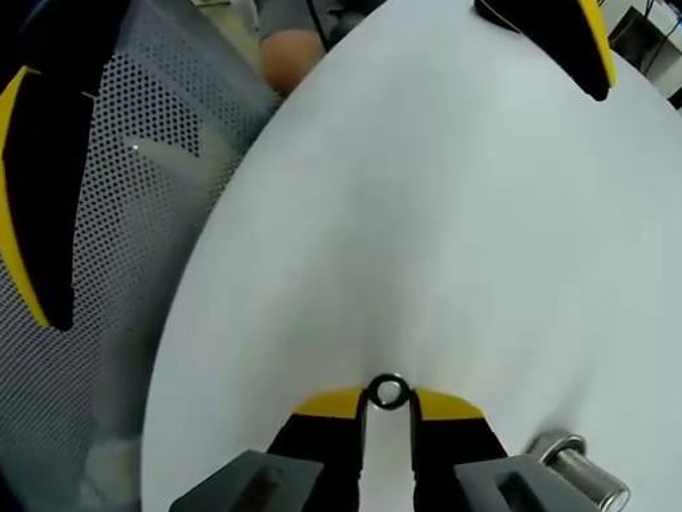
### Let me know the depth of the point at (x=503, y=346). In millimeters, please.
115

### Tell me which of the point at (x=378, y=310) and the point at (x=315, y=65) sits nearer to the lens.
point at (x=378, y=310)

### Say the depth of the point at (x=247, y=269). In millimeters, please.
141

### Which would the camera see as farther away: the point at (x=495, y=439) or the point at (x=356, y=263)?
point at (x=356, y=263)

